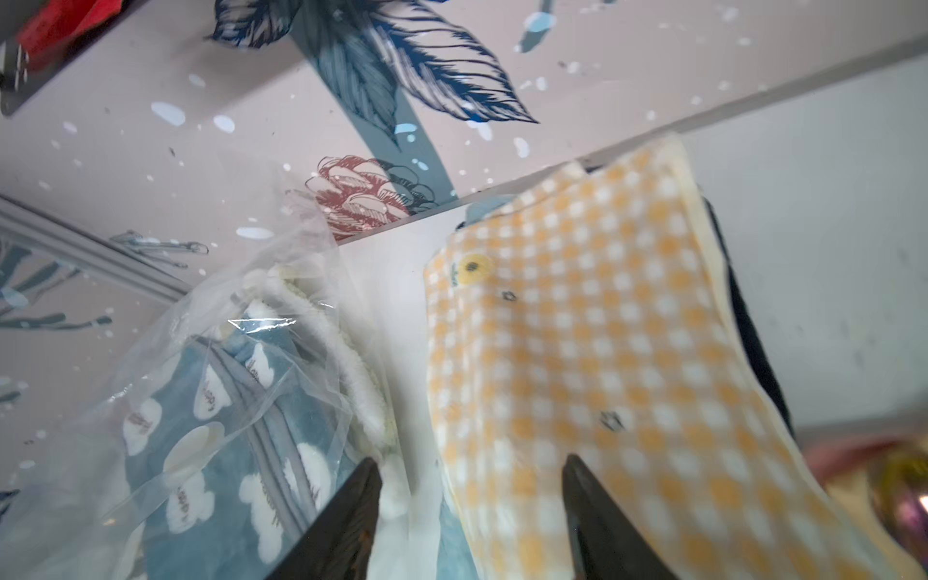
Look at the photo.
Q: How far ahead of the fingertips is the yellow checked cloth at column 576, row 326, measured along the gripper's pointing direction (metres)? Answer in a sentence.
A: The remaining forward travel before the fingers are even with the yellow checked cloth at column 576, row 326 is 0.14 metres.
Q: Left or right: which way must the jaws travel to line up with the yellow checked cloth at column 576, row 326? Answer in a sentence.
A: To line up with the yellow checked cloth at column 576, row 326, the gripper must shift right.
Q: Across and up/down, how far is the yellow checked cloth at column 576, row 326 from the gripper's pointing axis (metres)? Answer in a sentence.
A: To line the gripper up with the yellow checked cloth at column 576, row 326 in its own frame, it should move 0.08 metres right and 0.05 metres down.
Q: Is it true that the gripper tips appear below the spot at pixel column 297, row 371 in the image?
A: Yes.
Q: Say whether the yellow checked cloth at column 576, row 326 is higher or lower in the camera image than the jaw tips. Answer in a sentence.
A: The yellow checked cloth at column 576, row 326 is higher in the camera image.
